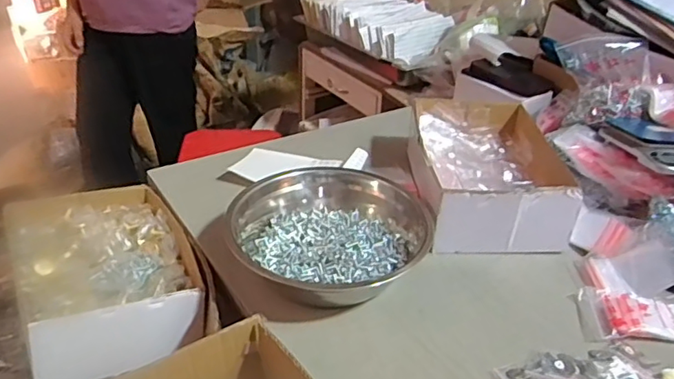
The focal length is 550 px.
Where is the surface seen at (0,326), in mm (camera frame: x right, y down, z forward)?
(-438, 181, 746)

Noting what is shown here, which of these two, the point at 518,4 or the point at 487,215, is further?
the point at 518,4

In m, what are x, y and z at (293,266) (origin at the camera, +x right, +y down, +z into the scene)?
(-0.051, 0.096, 0.678)

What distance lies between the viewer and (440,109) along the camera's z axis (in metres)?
0.920

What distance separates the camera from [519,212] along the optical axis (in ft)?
2.291

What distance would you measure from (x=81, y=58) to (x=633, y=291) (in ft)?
5.400

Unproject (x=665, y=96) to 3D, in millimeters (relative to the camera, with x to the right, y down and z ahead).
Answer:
(512, -144, 823)

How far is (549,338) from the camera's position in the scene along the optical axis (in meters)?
0.611

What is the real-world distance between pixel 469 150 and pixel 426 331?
35.9cm

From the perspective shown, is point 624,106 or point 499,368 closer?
point 499,368

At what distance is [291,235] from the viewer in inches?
28.47

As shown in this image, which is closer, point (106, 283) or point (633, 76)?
point (106, 283)

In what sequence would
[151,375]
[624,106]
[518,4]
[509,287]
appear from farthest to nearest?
[518,4] > [624,106] > [509,287] > [151,375]

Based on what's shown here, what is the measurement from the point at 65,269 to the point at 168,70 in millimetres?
1177

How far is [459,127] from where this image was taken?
0.930m

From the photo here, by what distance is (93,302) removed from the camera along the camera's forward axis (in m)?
0.672

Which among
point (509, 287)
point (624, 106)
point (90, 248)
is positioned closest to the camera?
point (509, 287)

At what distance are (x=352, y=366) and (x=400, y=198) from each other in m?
0.240

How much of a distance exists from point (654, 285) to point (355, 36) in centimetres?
104.1

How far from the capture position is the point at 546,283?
69.6 centimetres

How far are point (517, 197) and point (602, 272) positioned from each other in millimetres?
155

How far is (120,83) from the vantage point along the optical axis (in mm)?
1799

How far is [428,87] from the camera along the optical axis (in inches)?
53.32
